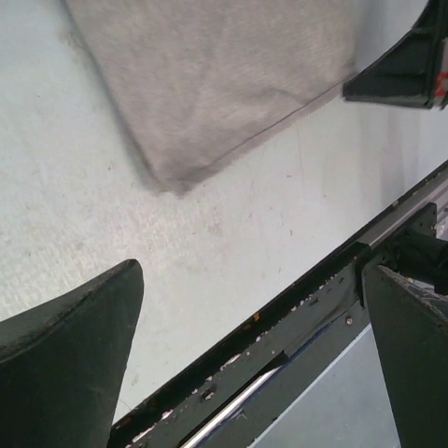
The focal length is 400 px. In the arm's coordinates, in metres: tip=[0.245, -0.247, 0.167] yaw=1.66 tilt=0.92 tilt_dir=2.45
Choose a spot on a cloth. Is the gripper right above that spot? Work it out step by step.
Cloth: pixel (219, 67)
Spot straight below the gripper: (89, 204)
Offset right in the image ≈ 0.107 m
Offset up in the image ≈ 0.090 m
Image right, in the arm's axes = (cos(yaw), sin(yaw)) = (cos(1.66), sin(1.66)) = (-0.089, 0.996)
Image up, in the arm's axes = (-sin(yaw), cos(yaw)) = (-0.996, -0.089)
Move = offset right * image right + offset up * image up = 0.107 * (-0.089, 0.996) + 0.090 * (-0.996, -0.089) = (-0.099, 0.099) m
Goal = tip + move = (0.245, -0.247) + (-0.099, 0.099) = (0.146, -0.148) m
Distance to move = sqrt((-0.099)^2 + 0.099^2) = 0.140 m
Lined up (within 0.02 m)? 0.140 >= 0.02, so no
